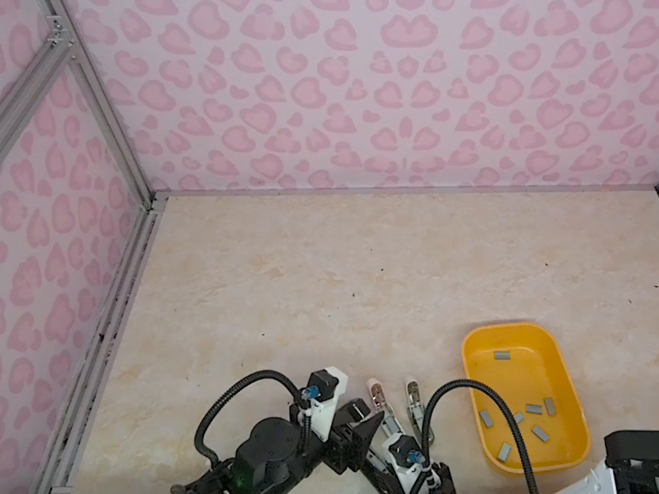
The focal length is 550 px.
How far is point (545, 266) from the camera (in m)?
1.108
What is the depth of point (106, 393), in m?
0.945
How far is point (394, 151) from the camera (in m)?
1.190
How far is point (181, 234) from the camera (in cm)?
117.0
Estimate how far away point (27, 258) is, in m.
0.882
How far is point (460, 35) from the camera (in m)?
0.995
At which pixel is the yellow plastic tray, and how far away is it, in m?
(525, 363), 0.962 m
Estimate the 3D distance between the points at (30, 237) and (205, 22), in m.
0.468
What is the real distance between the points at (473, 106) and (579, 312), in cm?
45.6
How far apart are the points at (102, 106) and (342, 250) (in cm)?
54.6
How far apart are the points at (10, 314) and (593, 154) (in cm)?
114.2
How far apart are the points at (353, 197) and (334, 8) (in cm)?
41.5
